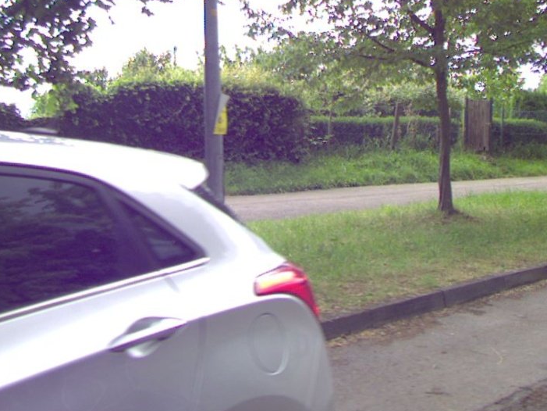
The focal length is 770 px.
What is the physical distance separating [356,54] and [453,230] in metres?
2.86

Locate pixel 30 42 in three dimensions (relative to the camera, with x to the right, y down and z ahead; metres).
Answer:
(-2.59, -1.65, 7.90)

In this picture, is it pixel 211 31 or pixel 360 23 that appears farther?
pixel 360 23

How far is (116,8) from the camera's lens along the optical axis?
627 cm

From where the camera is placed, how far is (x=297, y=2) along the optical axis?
9.31 meters

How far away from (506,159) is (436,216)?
14.8 metres

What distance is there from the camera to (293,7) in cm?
928

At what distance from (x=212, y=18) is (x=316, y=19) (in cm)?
446

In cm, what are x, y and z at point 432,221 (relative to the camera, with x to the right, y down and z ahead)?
(208, 18, 1075)

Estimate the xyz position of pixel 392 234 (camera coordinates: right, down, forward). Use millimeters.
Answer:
(1363, 304, 9412)

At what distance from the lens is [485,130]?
81.0ft

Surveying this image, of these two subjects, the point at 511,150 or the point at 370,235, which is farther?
the point at 511,150

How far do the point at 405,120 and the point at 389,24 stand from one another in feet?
43.5

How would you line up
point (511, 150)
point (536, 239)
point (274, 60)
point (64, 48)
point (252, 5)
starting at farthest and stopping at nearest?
point (511, 150), point (274, 60), point (252, 5), point (536, 239), point (64, 48)

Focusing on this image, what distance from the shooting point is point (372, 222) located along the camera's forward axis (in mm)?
10446

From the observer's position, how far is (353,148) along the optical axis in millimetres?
21503

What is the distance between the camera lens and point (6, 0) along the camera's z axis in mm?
7777

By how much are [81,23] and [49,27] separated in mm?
332

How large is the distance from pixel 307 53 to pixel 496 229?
3198mm

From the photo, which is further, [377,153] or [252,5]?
[377,153]

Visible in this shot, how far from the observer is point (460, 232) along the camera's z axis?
924 cm

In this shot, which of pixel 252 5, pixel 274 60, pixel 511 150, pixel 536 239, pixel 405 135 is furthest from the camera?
pixel 511 150

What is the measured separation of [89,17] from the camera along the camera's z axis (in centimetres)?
769
